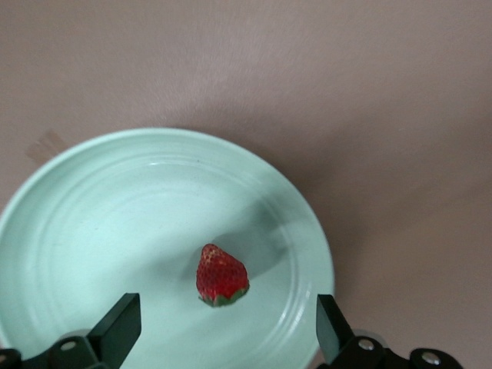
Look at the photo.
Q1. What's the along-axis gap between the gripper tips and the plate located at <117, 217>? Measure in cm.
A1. 2.1 cm

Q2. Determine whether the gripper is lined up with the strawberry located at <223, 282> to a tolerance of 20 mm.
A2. Yes

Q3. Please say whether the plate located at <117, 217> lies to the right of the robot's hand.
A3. No

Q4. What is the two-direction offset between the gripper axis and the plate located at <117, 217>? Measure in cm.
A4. Left by 7.0 cm, up by 4.3 cm

